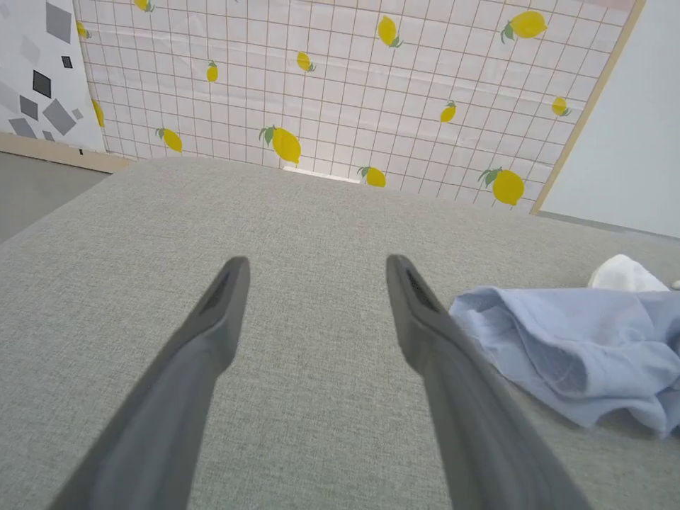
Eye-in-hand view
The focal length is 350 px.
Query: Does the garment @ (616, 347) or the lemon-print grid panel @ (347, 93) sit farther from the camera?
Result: the lemon-print grid panel
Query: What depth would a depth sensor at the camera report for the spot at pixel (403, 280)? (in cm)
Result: 9.5 cm
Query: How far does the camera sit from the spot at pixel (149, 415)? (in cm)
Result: 5.7 cm
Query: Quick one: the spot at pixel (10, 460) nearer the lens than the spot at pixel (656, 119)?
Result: yes
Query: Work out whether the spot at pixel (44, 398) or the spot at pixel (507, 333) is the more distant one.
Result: the spot at pixel (507, 333)
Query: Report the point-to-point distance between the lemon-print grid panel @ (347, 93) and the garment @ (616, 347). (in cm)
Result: 76.4 cm
